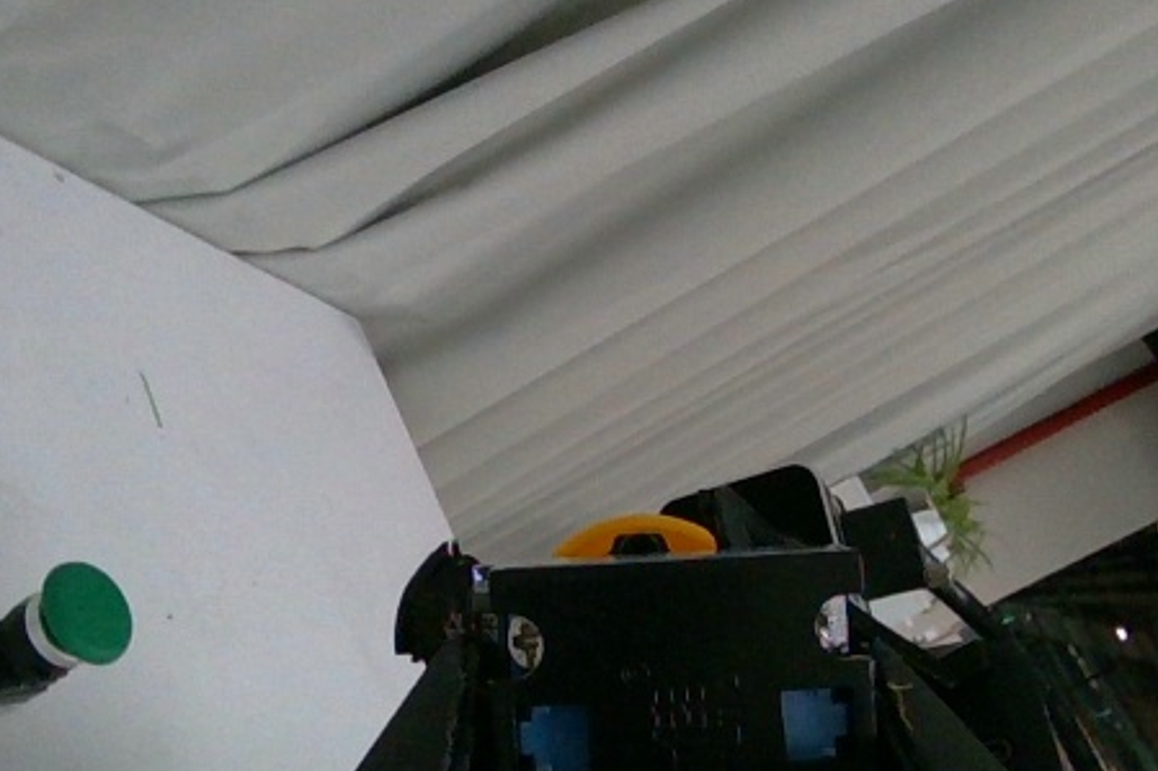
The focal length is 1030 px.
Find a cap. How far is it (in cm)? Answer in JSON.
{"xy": [83, 607], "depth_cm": 34.8}
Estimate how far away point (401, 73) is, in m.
0.64
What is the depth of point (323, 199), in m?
0.73
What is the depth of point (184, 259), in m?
0.70
